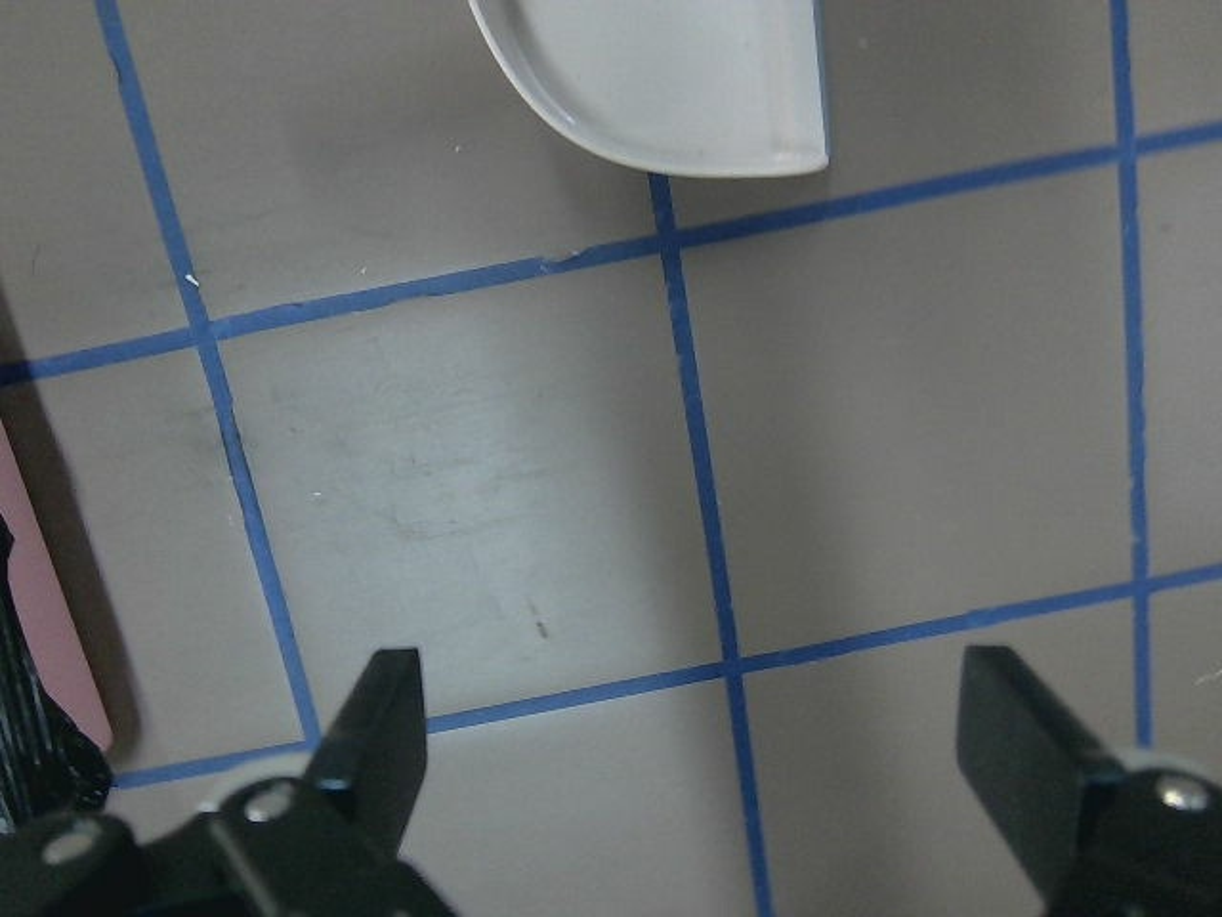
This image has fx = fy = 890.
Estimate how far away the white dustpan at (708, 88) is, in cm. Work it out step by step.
Real size ≈ 14.8 cm
Edges: (516, 88), (821, 88)
Size in pixels = 821 − 516 = 305 px
Depth = focal length × real size / size in pixels = 890 × 14.8 / 305 = 43.2 cm
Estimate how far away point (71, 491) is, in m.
0.460
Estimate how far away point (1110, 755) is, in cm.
11.1
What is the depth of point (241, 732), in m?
0.496
